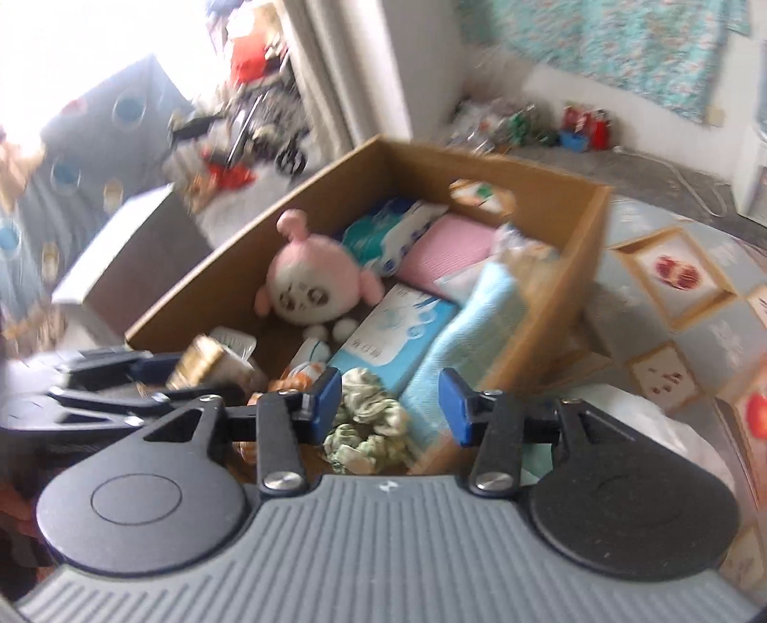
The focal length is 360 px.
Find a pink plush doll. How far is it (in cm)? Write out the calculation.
Position in the image: (315, 282)
Endpoints: (272, 261), (383, 293)
Size in pixels = √((383 − 272)² + (293 − 261)²) = 116 px
True size ≈ 11.2 cm
Distance from the camera = focal length × true size ÷ size in pixels = 360 × 11.2 ÷ 116 = 34.8 cm
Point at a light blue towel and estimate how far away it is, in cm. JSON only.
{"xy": [478, 334], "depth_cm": 25.1}
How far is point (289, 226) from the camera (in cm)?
32.2
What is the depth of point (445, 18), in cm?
134.7
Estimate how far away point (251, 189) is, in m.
1.883
